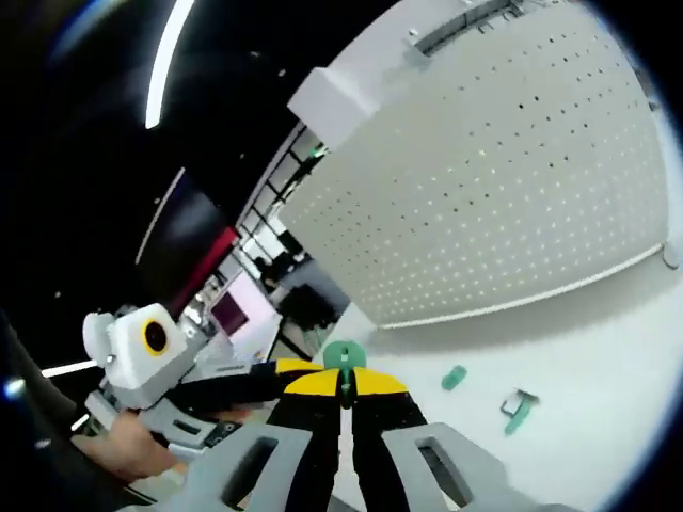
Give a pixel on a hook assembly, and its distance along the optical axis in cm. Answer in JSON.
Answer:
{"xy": [345, 356], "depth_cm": 12.3}

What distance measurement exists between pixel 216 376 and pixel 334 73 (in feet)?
10.460

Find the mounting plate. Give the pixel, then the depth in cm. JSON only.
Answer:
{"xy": [502, 192], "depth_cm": 22.5}

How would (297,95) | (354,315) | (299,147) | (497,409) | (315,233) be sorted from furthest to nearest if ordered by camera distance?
(299,147) → (297,95) → (354,315) → (315,233) → (497,409)

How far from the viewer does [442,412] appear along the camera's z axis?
0.260m

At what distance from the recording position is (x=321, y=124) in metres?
2.476

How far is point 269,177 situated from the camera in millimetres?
4337

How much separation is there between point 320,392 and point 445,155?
278 mm

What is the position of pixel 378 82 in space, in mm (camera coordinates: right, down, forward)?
(391, -2152, 2026)

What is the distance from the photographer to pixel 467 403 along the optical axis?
24.1 cm

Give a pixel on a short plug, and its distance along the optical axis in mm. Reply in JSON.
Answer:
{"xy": [454, 377], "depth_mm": 288}

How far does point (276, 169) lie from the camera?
13.682ft

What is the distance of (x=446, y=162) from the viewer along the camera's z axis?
0.243 metres

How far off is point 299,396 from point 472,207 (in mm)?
293

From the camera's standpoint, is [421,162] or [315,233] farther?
[315,233]

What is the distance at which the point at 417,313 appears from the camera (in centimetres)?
44.9

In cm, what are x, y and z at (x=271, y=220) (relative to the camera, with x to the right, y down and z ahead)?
(-176.1, -104.4, 514.6)

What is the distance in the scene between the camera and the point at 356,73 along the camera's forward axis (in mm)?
2031

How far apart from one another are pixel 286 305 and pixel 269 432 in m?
2.968

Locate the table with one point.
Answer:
(598, 352)

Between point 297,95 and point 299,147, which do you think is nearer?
point 297,95
